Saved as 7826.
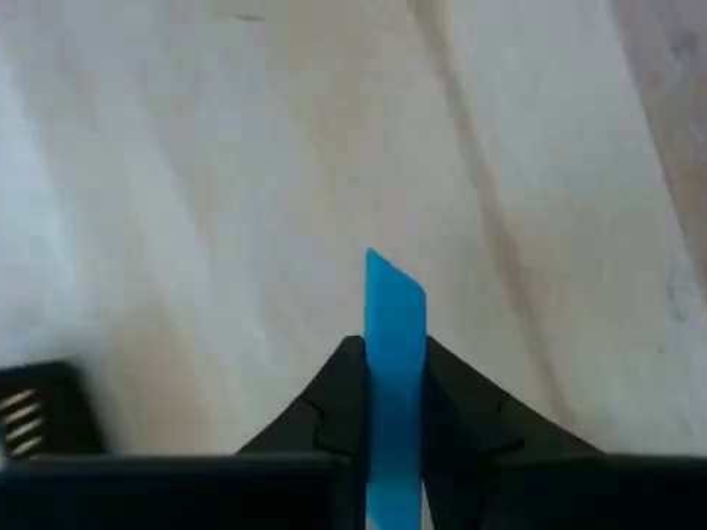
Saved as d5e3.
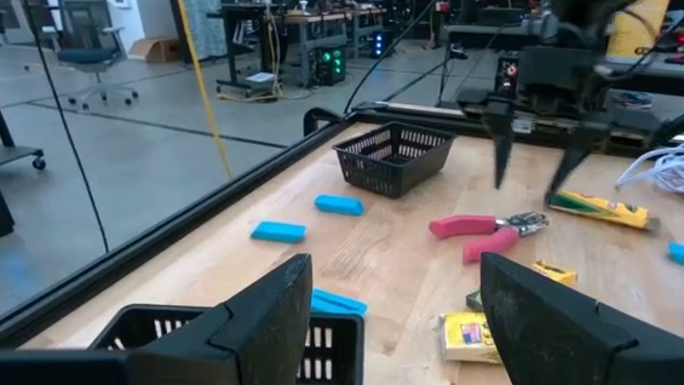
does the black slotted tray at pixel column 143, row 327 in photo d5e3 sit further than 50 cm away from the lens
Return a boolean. False
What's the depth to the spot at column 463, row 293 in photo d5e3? Roughly 33.6 cm
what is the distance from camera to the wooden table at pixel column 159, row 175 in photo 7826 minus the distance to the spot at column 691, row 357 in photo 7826 Roughly 5.8 cm
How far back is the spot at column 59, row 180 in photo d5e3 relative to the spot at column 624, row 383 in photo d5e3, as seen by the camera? Roughly 259.8 cm
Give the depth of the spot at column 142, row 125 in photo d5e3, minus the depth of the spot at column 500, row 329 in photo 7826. 359.5 cm
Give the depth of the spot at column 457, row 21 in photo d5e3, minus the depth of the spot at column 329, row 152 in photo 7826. 117.6 cm
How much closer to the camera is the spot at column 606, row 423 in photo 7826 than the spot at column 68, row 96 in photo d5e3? 435.4 cm
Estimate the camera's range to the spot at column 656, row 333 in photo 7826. Roughly 12.8 cm
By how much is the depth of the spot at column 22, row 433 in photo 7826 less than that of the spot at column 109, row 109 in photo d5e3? 404.6 cm
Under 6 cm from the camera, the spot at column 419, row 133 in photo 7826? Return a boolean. False
